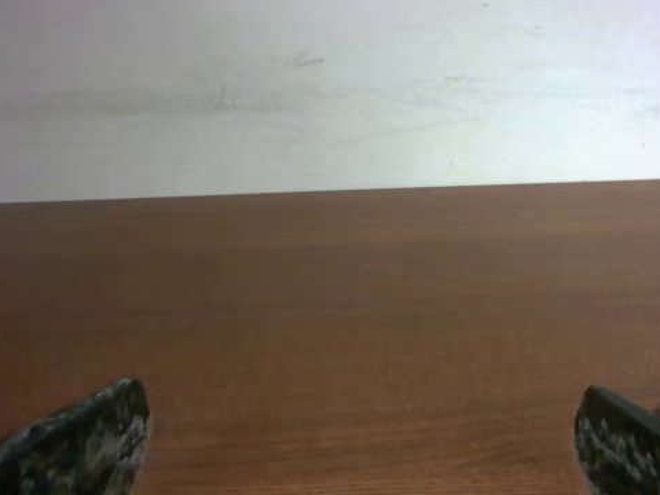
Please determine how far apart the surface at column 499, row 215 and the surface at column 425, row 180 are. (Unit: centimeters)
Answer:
12 cm
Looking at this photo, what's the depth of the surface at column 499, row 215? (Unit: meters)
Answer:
0.53 m
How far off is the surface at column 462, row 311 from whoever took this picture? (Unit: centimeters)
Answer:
38 cm
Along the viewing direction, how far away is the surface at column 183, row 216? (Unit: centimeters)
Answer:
59 cm
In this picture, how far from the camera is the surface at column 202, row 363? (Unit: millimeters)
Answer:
355 mm
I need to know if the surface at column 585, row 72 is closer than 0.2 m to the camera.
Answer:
no
